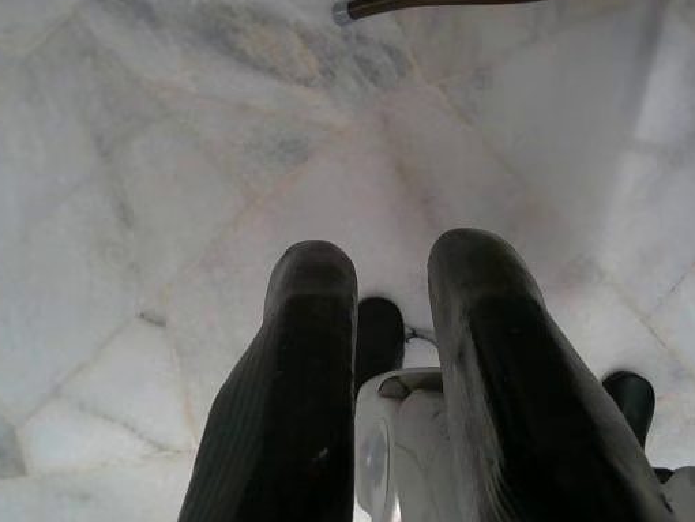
> So how far away from us is the point at (375, 97) in this picture?
66.9 cm
> From this vantage point, how far off is the pale floor tiles located at (120, 117)?
66.4 cm
> What distance separates the point at (52, 51) from the camera?
66.8 cm
> What distance separates the pale floor tiles located at (120, 117) from the point at (375, 97)?
30.8 cm
> Need depth of the point at (657, 173) from the camera.
67.3 cm
> distance from camera to the point at (378, 357)?
62.0 cm
